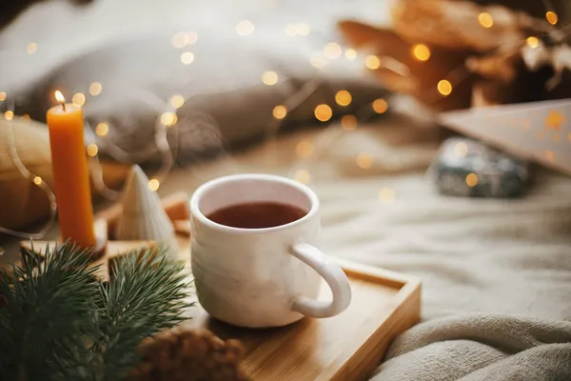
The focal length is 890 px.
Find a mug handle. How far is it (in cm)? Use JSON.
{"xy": [329, 277], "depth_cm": 59.4}
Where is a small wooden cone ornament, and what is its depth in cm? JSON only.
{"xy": [143, 213], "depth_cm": 71.1}
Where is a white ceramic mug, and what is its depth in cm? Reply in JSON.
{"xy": [261, 256], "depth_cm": 60.4}
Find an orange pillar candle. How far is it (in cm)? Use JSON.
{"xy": [71, 173], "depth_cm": 64.9}
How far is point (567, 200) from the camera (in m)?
0.867
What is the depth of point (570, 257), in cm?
77.3
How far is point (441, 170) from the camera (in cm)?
89.2
